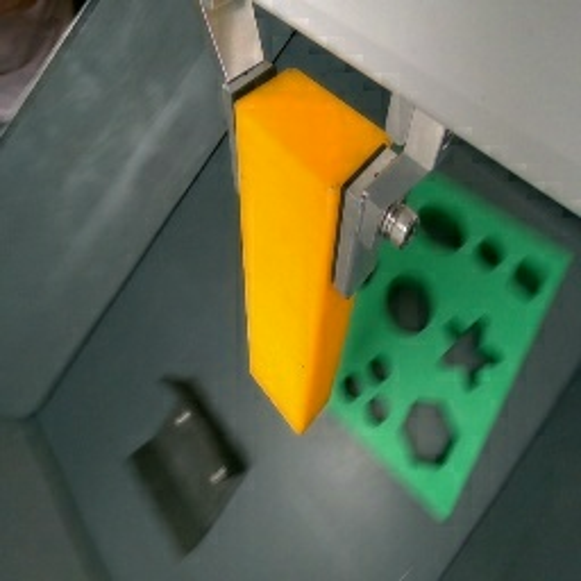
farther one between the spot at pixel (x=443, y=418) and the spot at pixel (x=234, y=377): the spot at pixel (x=234, y=377)
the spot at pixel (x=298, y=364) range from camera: 18.1 centimeters
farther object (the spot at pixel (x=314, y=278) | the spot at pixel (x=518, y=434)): the spot at pixel (x=518, y=434)
